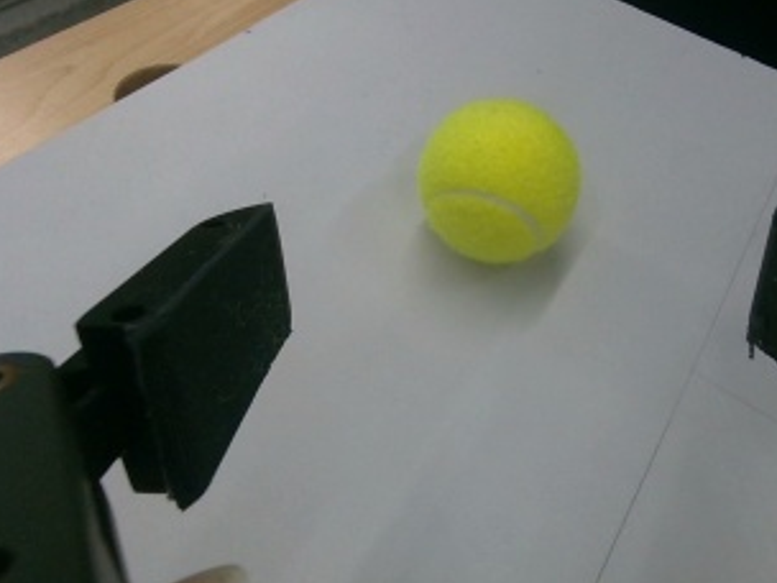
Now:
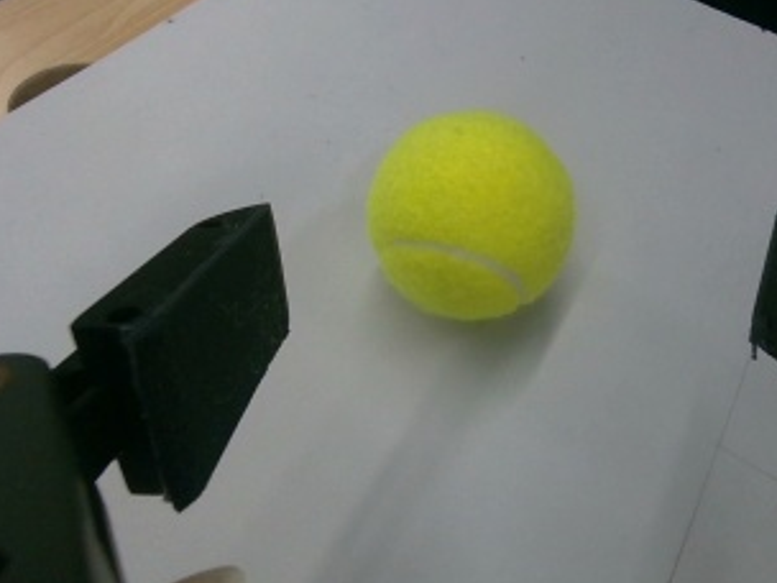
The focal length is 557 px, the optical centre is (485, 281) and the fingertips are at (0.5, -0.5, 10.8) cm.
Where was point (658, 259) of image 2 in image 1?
[649, 230]
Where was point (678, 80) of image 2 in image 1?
[669, 93]
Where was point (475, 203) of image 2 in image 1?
[505, 161]
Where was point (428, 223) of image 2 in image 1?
[469, 176]
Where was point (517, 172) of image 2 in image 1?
[537, 140]
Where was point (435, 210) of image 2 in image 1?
[475, 166]
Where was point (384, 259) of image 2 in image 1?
[431, 209]
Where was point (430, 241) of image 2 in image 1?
[470, 189]
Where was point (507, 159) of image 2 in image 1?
[530, 130]
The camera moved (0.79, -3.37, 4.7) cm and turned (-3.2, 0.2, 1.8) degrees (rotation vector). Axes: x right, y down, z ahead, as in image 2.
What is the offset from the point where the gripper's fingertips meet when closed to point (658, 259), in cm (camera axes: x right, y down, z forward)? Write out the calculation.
Same point in image 1: (649, 230)
Lens distortion: small
Corrected for the turn = (649, 230) rotated by (3.2, -0.2, -1.8) degrees = (646, 193)
Parallax in y = 193 − 259 = -66 px
Pixels from centre = 193 − 281 = -88 px
Depth = (focal length × move down − pixels from centre × move ahead) ÷ parallax = (557 × (-3.37) − (-88) × 4.7) ÷ (-66) = (-1877.09 − (-413.6)) ÷ (-66) = -1463.49 ÷ (-66) = 22.2 cm
Right of the camera = (x − centre x) × depth ÷ focal length = (658 − 485) × 22.2 ÷ 557 = 6.9 cm
Down from the camera = (y − centre y) × depth ÷ focal length = (259 − 281) × 22.2 ÷ 557 = -0.9 cm
From the fingertips = (right, down, depth) − fingertips = (6.9, -0.9, 22.2) − (0.5, -0.5, 10.8) = (6.4, -0.4, 11.4) cm
Between the fingers? no
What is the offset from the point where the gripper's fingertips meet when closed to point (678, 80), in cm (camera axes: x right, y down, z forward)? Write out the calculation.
Same point in image 1: (669, 93)
Lens distortion: small
Corrected for the turn = (669, 93) rotated by (3.2, -0.2, -1.8) degrees = (664, 52)
Parallax in y = 52 − 80 = -28 px
Pixels from centre = 52 − 281 = -229 px
Depth = (focal length × move down − pixels from centre × move ahead) ÷ parallax = (557 × (-3.37) − (-229) × 4.7) ÷ (-28) = (-1877.09 − (-1076.3)) ÷ (-28) = -800.79 ÷ (-28) = 28.6 cm
Right of the camera = (x − centre x) × depth ÷ focal length = (678 − 485) × 28.6 ÷ 557 = 9.9 cm
Down from the camera = (y − centre y) × depth ÷ focal length = (80 − 281) × 28.6 ÷ 557 = -10.3 cm
From the fingertips = (right, down, depth) − fingertips = (9.9, -10.3, 28.6) − (0.5, -0.5, 10.8) = (9.4, -9.8, 17.8) cm
Between the fingers? no
